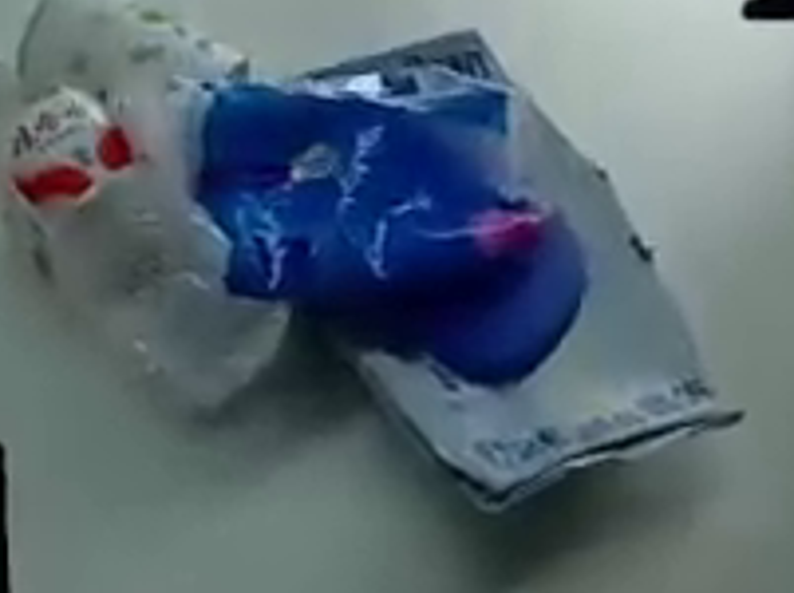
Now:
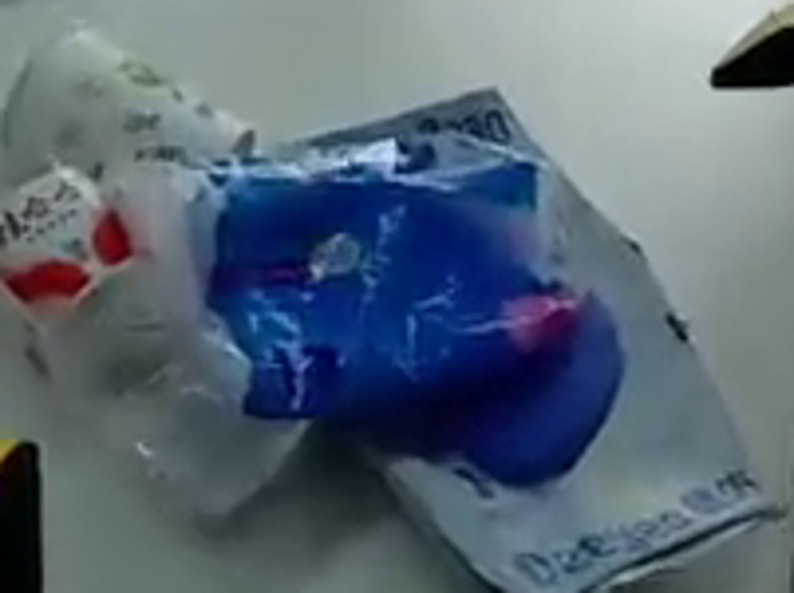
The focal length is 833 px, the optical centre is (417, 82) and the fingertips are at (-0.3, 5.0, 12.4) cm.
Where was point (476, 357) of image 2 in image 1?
[442, 259]
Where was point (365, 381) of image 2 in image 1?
[336, 272]
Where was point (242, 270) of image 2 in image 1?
[232, 173]
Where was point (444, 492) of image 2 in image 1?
[412, 384]
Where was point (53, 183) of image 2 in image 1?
[62, 102]
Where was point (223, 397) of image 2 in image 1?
[209, 280]
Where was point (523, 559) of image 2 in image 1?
[483, 445]
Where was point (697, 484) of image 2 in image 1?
[653, 389]
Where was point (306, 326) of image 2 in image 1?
[284, 222]
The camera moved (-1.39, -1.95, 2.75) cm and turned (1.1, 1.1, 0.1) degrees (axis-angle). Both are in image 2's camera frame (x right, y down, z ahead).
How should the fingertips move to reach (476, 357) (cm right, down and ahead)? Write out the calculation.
Same point in image 1: (442, 259)
Lens distortion: too large to triangulate
Depth by eye ≈ 23.7 cm
Right of the camera ≈ 1.7 cm
Down from the camera ≈ 8.1 cm
Offset = (right, down, depth) - fingertips = (1.7, 8.1, 23.7) - (-0.3, 5.0, 12.4) = (2.0, 3.1, 11.3) cm
If I closed now, would that point be between the fingertips? no
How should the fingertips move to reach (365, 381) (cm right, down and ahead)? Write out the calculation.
Same point in image 1: (336, 272)
Lens distortion: too large to triangulate
Depth by eye ≈ 21.2 cm
Right of the camera ≈ -1.4 cm
Down from the camera ≈ 8.0 cm
Offset = (right, down, depth) - fingertips = (-1.4, 8.0, 21.2) - (-0.3, 5.0, 12.4) = (-1.1, 3.0, 8.8) cm
If I closed now, would that point be between the fingertips? no
